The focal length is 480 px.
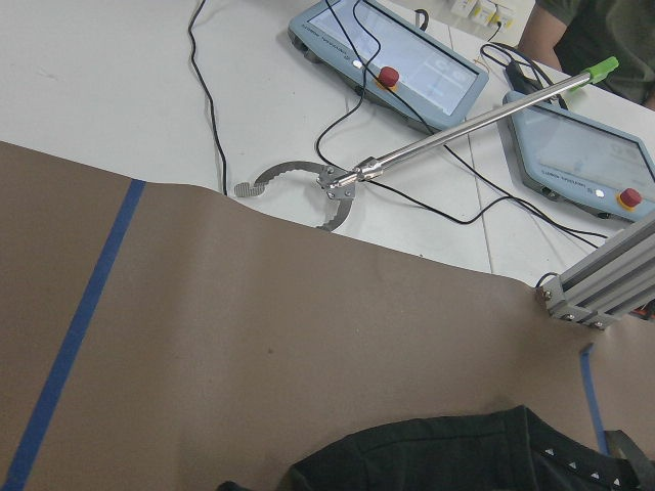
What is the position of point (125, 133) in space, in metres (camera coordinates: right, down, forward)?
(-0.223, -0.127, 0.524)

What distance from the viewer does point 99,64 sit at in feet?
1.864

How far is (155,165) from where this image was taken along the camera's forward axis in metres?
0.514

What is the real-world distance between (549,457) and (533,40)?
1121mm

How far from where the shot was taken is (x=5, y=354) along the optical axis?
26.9 centimetres

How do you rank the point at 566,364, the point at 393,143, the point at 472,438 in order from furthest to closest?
the point at 393,143 → the point at 566,364 → the point at 472,438

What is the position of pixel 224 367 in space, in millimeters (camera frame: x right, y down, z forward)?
(-67, 77, 308)

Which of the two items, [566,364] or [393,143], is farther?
[393,143]

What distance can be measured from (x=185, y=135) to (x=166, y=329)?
12.25 inches

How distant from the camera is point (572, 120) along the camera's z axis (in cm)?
84.5

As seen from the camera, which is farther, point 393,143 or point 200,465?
point 393,143

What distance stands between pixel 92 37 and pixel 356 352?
0.520 metres

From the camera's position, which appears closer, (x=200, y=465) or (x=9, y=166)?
(x=200, y=465)

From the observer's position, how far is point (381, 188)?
0.616m

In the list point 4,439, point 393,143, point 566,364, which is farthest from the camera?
point 393,143

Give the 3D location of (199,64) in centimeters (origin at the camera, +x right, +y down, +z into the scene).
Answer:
(-17.0, -24.2, 62.8)

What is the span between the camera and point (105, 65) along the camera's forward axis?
570 mm

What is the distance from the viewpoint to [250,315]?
335 mm

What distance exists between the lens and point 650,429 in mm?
402

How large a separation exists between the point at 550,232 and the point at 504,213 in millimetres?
77

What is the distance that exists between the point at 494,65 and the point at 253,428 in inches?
34.20

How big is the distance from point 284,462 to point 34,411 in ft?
0.469

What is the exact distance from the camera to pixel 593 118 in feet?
3.076
